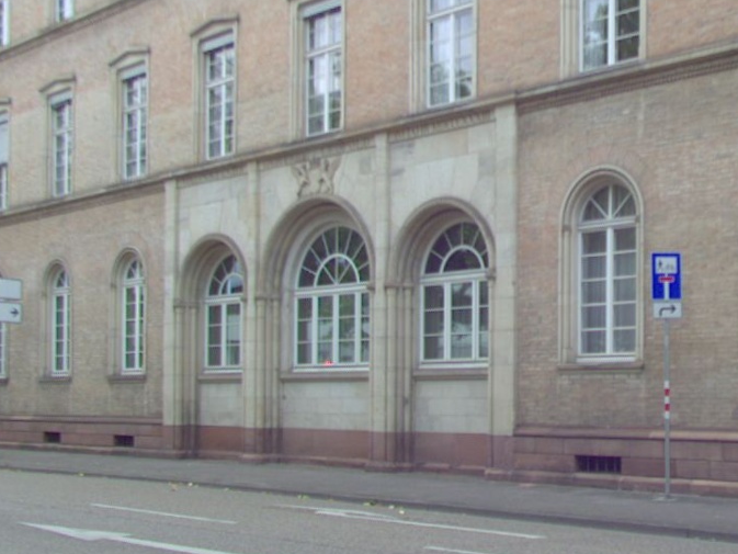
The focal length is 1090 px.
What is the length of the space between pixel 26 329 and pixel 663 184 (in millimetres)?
18810

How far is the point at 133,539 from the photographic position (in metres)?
11.1

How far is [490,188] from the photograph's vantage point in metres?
17.6

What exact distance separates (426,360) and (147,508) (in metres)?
6.14

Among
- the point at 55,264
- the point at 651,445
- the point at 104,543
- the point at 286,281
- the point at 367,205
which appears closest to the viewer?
the point at 104,543

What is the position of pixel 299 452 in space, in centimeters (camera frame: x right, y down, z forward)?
(-129, 328, 2113)

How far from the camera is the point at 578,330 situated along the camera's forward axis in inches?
640

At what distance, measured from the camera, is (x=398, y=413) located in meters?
18.8

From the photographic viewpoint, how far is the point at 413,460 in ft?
61.6

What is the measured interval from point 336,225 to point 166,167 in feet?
17.9

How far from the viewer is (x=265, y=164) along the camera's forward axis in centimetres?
2193

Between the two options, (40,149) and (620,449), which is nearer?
(620,449)

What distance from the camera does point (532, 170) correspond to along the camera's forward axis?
55.7 feet

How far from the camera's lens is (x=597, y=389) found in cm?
1564

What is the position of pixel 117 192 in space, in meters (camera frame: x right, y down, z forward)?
(-5.48, -1.77, 25.78)

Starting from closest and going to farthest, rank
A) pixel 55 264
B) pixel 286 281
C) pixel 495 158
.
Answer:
1. pixel 495 158
2. pixel 286 281
3. pixel 55 264

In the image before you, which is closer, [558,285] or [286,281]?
[558,285]

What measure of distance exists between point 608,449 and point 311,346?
7526 mm

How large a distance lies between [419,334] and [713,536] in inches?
341

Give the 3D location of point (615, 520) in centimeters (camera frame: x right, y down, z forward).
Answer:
(288, 276, 1238)

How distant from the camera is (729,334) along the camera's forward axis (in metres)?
14.1

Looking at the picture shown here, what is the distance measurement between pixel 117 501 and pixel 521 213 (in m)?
7.21

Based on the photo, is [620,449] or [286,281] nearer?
[620,449]
